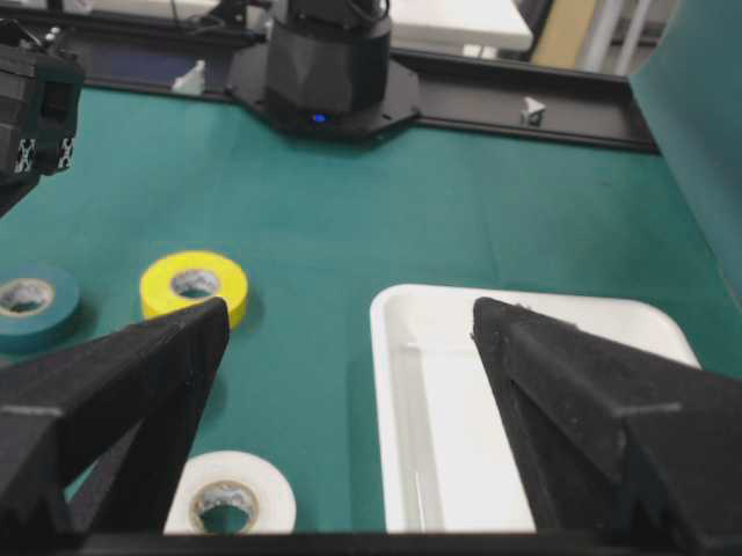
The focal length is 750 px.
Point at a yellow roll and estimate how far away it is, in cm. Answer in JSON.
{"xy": [183, 278], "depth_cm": 53.0}
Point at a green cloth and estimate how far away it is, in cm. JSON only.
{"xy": [328, 222], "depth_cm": 63.0}
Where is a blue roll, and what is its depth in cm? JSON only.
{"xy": [39, 295], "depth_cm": 50.1}
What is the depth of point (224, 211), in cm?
62.5
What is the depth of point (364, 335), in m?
0.531
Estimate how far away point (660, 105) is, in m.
0.780
